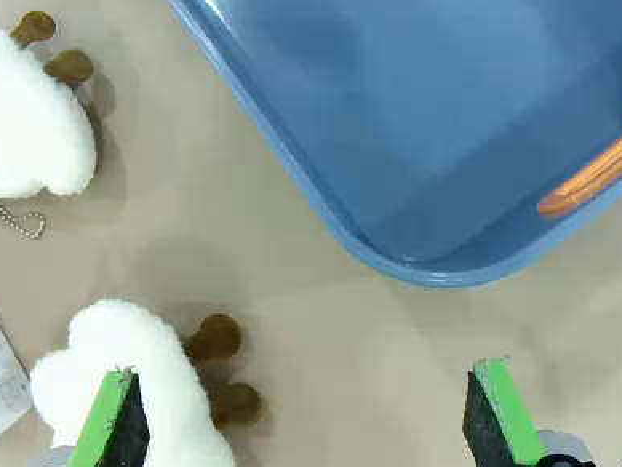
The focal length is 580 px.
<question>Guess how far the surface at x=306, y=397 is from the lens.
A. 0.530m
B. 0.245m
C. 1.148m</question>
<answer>B</answer>
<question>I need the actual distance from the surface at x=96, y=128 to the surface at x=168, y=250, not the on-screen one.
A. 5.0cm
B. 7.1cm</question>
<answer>B</answer>
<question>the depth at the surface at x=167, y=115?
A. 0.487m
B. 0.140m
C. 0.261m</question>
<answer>C</answer>
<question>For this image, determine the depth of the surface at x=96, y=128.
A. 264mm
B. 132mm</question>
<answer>A</answer>
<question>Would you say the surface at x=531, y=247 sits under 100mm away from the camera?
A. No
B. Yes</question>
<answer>A</answer>
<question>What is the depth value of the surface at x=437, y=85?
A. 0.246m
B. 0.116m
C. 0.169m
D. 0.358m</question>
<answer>A</answer>
